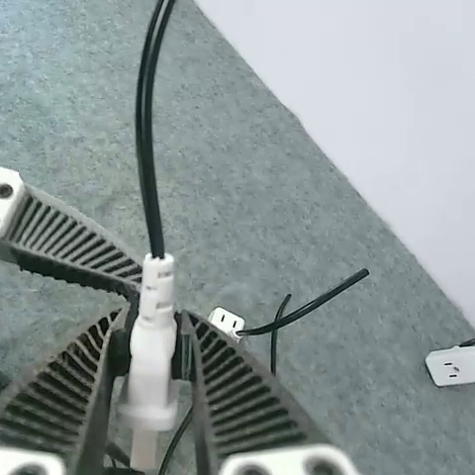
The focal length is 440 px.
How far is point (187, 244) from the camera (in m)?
0.453
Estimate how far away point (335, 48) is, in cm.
53.1
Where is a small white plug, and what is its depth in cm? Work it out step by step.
Location: (459, 365)
Opposite edges: (458, 346), (461, 383)
Apparent span = sqrt((461 - 458)**2 + (383 - 346)**2) = 37 px
Physical span ~ 3.6 cm
Depth = focal length * physical span / apparent span = 440 * 3.6 / 37 = 42.8 cm
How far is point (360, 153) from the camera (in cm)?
55.6
